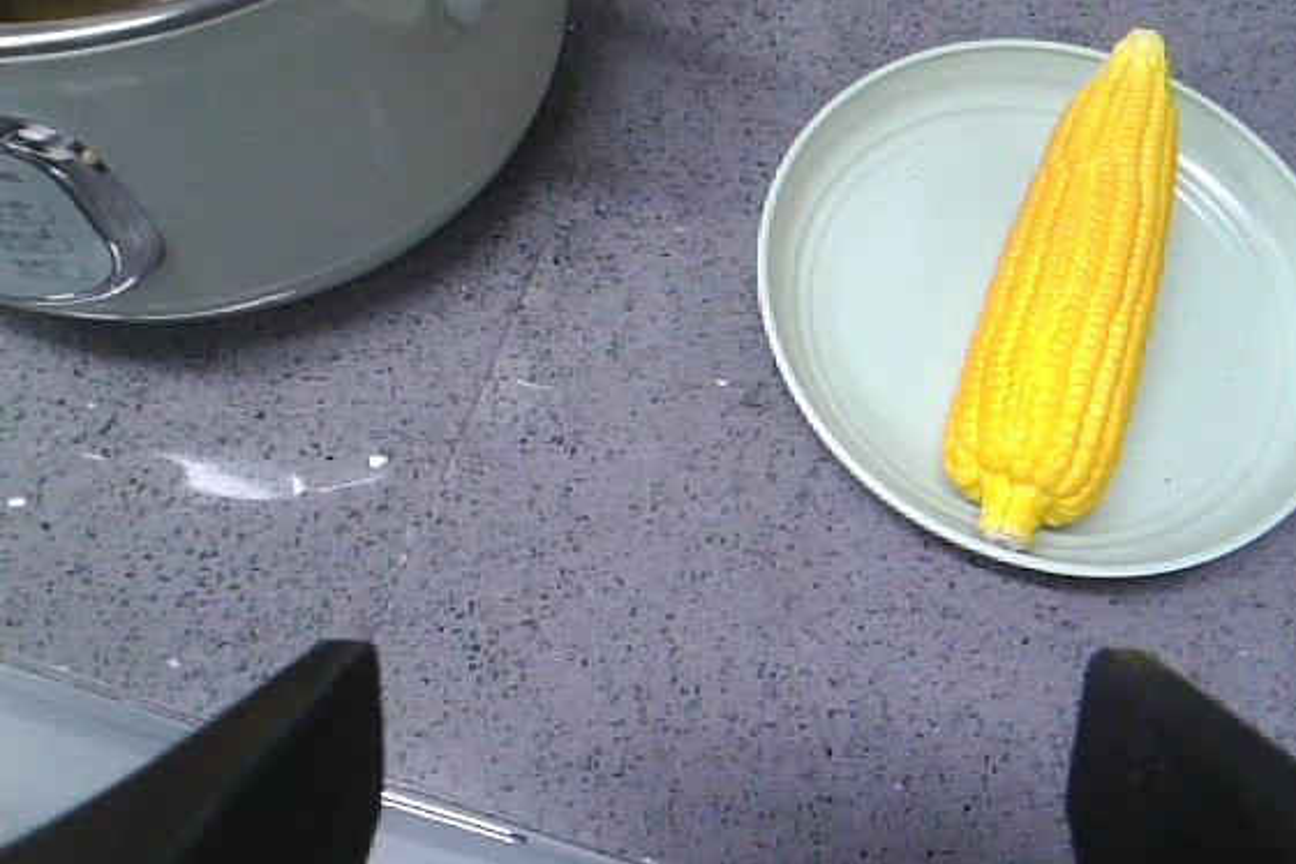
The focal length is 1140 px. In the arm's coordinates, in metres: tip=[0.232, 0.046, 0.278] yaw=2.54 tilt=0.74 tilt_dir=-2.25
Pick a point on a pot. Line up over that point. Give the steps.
Pot: at (227, 149)
Where the gripper would land: (669, 825)
Error right in the image ≈ -0.114 m
Error up in the image ≈ 0.150 m
Image right, in the arm's axes = (cos(yaw), sin(yaw)) = (cos(2.54), sin(2.54)) = (-0.824, 0.566)
Image up, in the arm's axes = (-sin(yaw), cos(yaw)) = (-0.566, -0.824)
Move = error right × image right + error up × image up = -0.114 × (-0.824, 0.566) + 0.150 × (-0.566, -0.824) = (0.009, -0.188) m
New position = tip + move = (0.232, 0.046) + (0.009, -0.188) = (0.241, -0.142) m
Distance to move = √(0.009² + (-0.188)²) = 0.188 m
Lined up already (within 0.02 m)? 0.188 ≥ 0.02, so no
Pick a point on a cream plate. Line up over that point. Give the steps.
Cream plate: at (895, 195)
Where the gripper would land: (669, 825)
Error right in the image ≈ 0.072 m
Error up in the image ≈ 0.208 m
Image right, in the arm's axes = (cos(yaw), sin(yaw)) = (cos(2.54), sin(2.54)) = (-0.824, 0.566)
Image up, in the arm's axes = (-sin(yaw), cos(yaw)) = (-0.566, -0.824)
Move = error right × image right + error up × image up = 0.072 × (-0.824, 0.566) + 0.208 × (-0.566, -0.824) = (-0.177, -0.131) m
New position = tip + move = (0.232, 0.046) + (-0.177, -0.131) = (0.055, -0.085) m
Distance to move = √((-0.177)² + (-0.131)²) = 0.220 m
Lined up already (within 0.02 m)? 0.220 ≥ 0.02, so no
